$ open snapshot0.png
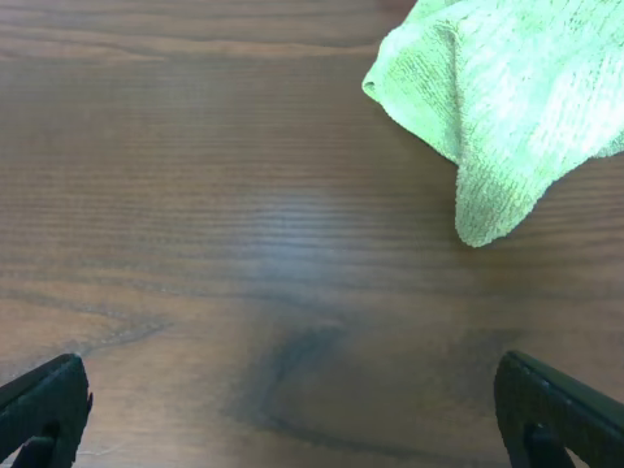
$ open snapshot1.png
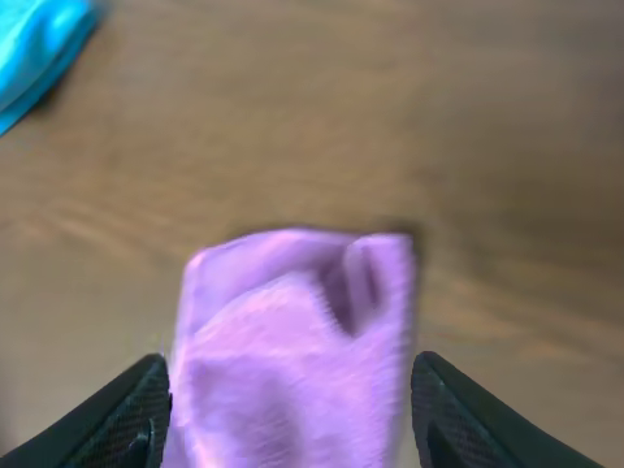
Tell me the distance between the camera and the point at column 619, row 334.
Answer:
229 mm
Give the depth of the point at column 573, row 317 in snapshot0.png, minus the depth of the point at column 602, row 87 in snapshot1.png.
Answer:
-61 mm
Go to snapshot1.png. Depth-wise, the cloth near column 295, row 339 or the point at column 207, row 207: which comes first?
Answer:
the cloth near column 295, row 339
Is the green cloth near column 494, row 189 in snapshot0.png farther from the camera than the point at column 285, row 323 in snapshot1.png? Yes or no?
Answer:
no
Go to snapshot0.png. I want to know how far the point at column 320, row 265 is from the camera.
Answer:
207 mm
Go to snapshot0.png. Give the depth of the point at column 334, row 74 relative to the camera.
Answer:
272 mm
